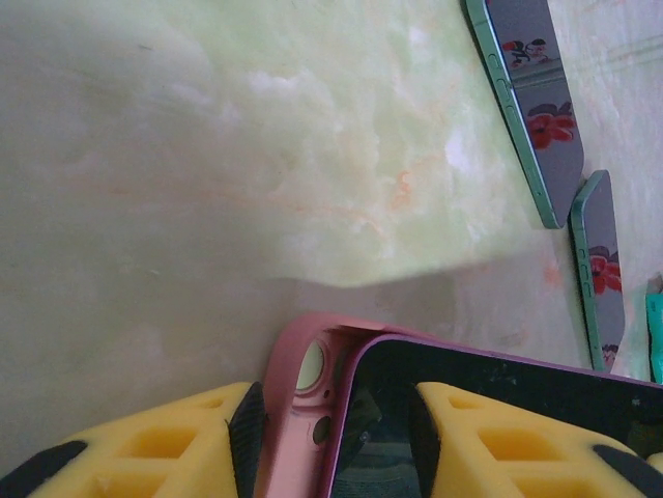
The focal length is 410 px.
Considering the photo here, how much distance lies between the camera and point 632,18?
0.40 metres

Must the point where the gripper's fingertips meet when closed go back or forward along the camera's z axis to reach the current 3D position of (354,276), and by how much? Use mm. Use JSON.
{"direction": "forward", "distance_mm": 31}

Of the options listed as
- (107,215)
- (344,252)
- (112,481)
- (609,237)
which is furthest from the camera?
(609,237)

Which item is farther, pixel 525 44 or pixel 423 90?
pixel 525 44

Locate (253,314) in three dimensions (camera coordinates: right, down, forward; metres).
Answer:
(-0.019, 0.016, 0.101)

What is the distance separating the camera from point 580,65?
0.940 feet

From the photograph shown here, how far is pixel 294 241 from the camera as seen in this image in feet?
0.36

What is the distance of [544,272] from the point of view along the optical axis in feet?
0.78

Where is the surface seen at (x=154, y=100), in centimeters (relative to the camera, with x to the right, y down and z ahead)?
(-3.7, -3.1, 8.5)

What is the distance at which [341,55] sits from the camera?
12.2 centimetres

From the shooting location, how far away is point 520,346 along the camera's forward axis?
21.3 cm

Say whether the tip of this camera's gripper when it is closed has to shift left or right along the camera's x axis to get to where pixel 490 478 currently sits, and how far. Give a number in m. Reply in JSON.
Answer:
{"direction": "right", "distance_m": 0.020}

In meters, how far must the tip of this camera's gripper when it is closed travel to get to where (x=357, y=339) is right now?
0.01

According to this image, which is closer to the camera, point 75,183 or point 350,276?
point 75,183

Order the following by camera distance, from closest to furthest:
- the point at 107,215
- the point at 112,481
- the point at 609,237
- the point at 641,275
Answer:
the point at 112,481 < the point at 107,215 < the point at 609,237 < the point at 641,275

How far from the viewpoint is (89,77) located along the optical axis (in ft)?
0.25

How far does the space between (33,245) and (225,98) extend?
0.167 ft

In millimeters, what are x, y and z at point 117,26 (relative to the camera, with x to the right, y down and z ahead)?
(-42, -44, 80)

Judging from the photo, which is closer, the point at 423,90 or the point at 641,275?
the point at 423,90

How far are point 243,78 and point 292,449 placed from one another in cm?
9.0

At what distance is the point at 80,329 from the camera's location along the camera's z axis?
75 millimetres

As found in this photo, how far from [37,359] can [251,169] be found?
0.191ft

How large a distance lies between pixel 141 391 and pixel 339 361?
1.82 inches

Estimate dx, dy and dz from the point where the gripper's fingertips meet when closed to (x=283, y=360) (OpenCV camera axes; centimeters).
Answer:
(-1.3, -0.3, 0.2)

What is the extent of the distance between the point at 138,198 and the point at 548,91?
0.22 meters

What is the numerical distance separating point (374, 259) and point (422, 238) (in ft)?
0.09

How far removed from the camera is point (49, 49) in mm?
72
